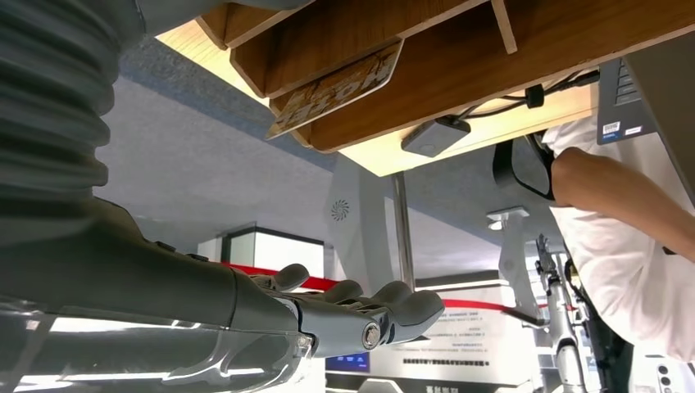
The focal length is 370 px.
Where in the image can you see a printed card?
(334, 87)

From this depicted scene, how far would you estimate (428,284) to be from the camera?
27.893 ft

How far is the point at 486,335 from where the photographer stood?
8.00 metres

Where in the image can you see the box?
[459,57]
